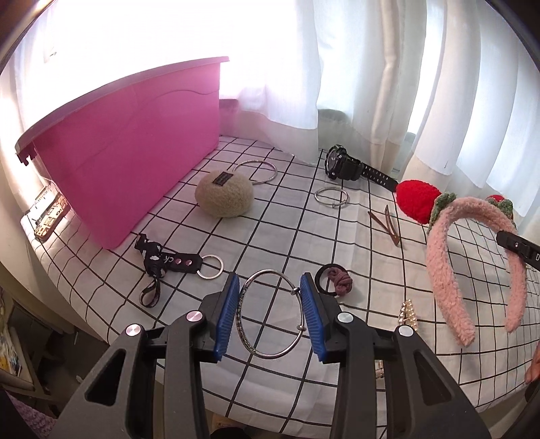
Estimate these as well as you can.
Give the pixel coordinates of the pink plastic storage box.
x=135, y=162
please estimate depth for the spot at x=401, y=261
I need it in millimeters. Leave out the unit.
222
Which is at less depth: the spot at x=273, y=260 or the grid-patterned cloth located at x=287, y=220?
spot at x=273, y=260
